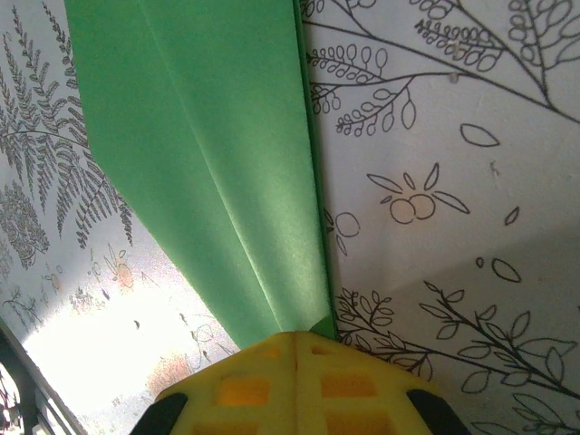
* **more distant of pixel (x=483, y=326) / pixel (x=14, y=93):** Pixel (x=14, y=93)
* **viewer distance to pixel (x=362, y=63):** 0.068 m
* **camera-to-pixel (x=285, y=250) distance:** 0.088 m
